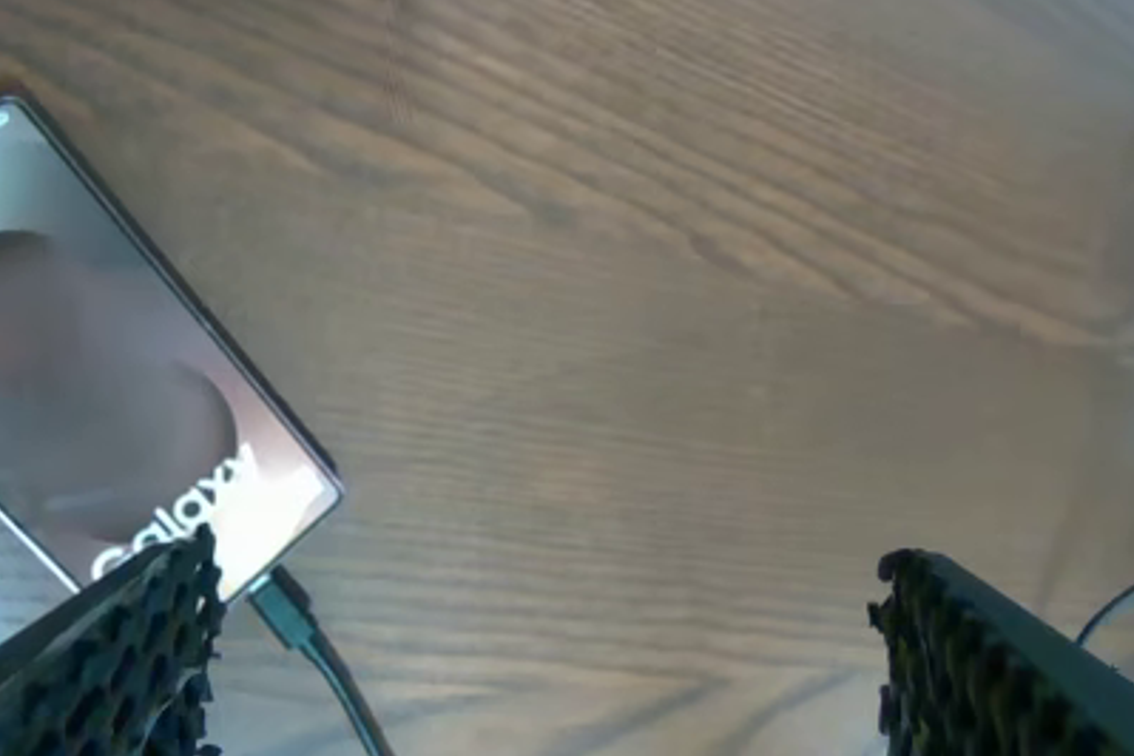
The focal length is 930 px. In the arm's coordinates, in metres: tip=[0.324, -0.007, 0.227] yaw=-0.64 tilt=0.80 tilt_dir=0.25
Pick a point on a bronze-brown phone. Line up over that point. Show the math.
Bronze-brown phone: at (41, 342)
Spot straight below the gripper: (171, 462)
Offset right in the image ~ -0.038 m
Offset up in the image ~ 0.035 m
Image right, in the arm's axes = (cos(yaw), sin(yaw)) = (cos(-0.64), sin(-0.64)) = (0.802, -0.597)
Image up, in the arm's axes = (-sin(yaw), cos(yaw)) = (0.597, 0.802)
Move = offset right * image right + offset up * image up = -0.038 * (0.802, -0.597) + 0.035 * (0.597, 0.802) = (-0.010, 0.051) m
New position = tip + move = (0.324, -0.007) + (-0.010, 0.051) = (0.314, 0.044) m
Length of the move = sqrt((-0.010)**2 + 0.051**2) = 0.052 m
Lined up before moving (within 0.02 m)? 0.052 >= 0.02, so no
